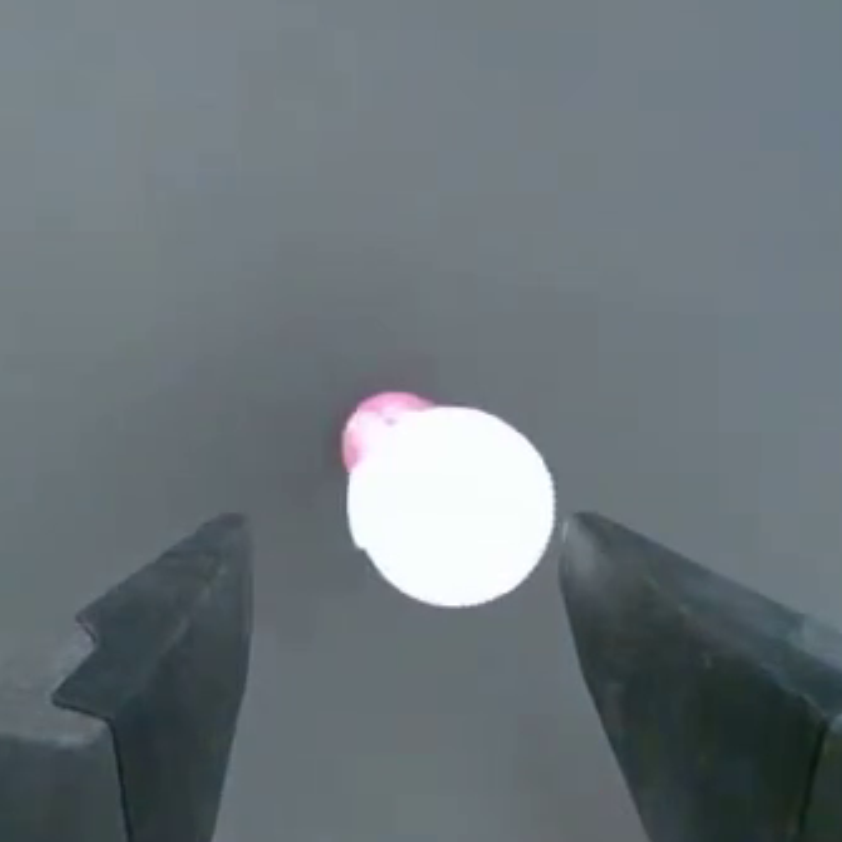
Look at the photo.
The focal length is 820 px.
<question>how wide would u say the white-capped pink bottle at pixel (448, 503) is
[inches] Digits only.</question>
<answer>1.0</answer>
